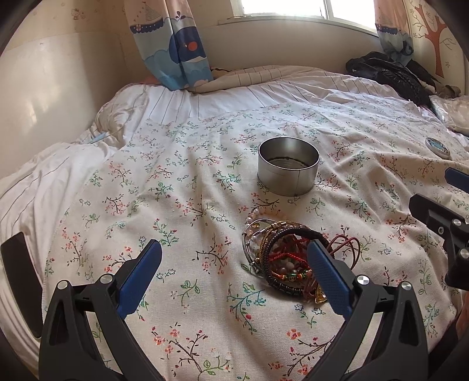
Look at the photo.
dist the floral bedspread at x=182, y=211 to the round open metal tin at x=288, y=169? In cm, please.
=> 16.9
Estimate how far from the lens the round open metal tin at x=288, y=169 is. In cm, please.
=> 23.6
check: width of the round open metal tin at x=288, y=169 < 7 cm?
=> No
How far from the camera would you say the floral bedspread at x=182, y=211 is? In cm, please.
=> 27.2
